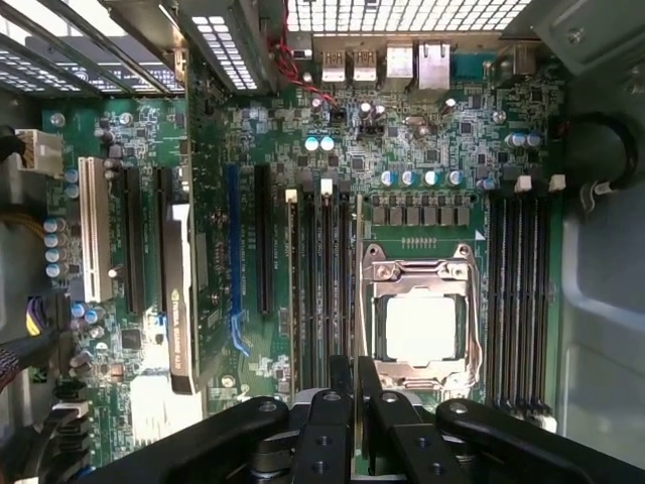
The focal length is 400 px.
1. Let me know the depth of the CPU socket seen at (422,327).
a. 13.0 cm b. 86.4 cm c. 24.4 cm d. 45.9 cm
c.
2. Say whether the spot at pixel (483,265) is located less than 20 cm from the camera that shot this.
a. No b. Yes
a.
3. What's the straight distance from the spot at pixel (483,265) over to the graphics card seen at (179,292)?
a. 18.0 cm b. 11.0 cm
a.
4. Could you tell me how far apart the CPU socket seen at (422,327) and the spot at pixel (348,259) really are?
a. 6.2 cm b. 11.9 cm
a.
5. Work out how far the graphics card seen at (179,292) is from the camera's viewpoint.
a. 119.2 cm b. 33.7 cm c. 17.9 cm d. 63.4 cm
c.
